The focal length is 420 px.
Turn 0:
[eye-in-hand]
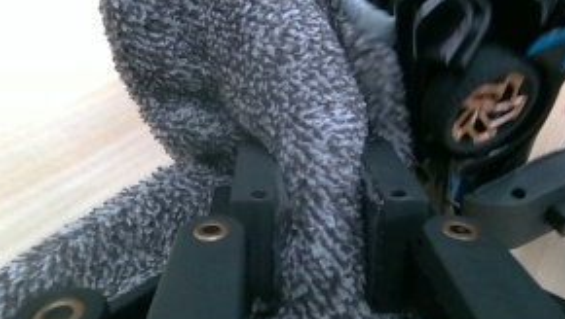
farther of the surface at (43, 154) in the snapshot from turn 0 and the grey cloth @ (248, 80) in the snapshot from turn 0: The surface at (43, 154) in the snapshot from turn 0.
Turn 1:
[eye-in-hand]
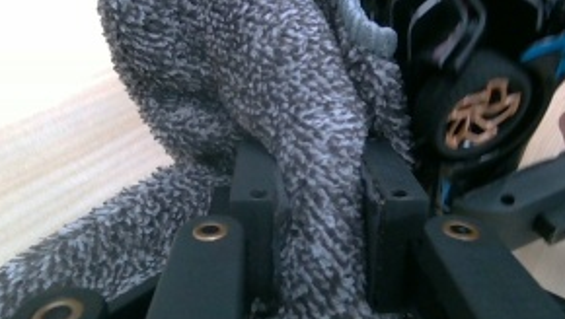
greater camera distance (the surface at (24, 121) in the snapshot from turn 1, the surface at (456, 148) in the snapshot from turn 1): The surface at (24, 121) in the snapshot from turn 1.
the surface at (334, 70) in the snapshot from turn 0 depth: 9 cm.
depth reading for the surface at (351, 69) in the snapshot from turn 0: 10 cm.
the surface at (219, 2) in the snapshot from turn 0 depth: 9 cm.
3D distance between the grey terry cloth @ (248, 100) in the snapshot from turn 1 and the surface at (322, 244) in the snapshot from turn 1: 3 cm.
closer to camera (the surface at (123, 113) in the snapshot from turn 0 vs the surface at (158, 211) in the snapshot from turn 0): The surface at (158, 211) in the snapshot from turn 0.
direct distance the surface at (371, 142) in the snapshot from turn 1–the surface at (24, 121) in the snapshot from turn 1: 16 cm.
